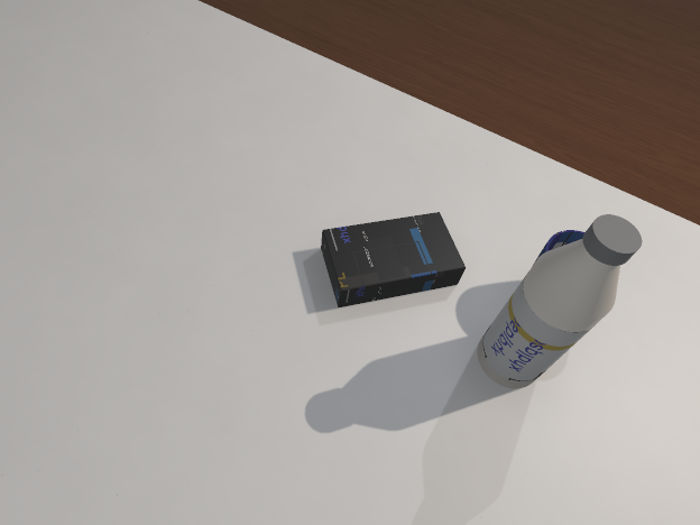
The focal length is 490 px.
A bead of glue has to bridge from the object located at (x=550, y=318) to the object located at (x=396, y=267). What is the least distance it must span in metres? 0.055 metres
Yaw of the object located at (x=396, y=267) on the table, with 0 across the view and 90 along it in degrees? 15°
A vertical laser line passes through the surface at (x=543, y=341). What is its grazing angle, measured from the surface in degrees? 0°
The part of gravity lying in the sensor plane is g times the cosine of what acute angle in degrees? 55°
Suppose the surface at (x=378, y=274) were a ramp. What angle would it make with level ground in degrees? 0°
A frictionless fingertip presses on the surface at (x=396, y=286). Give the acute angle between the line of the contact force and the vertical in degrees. 89°
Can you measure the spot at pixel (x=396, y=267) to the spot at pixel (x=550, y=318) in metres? 0.154 metres
